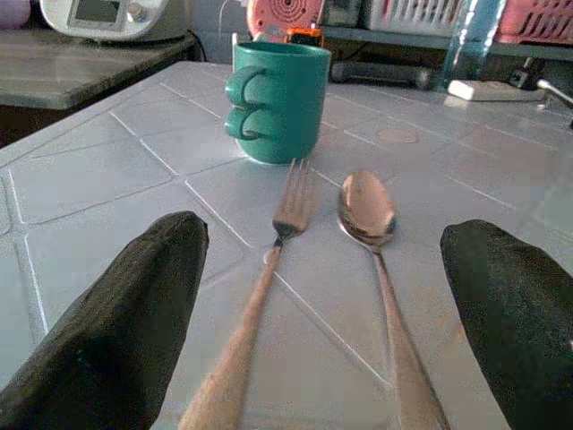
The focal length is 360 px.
what depth is the spoon at pixel (369, 210) at
Roughly is fine.
Answer:
Around 0.24 meters.
Out of the fork at pixel (269, 270) and point (223, 408), which one is the farther away?
Answer:
The fork at pixel (269, 270) lies farther out.
Give me the depth of point (254, 35). Roughly is fine.
Answer:
About 0.67 meters from the camera.
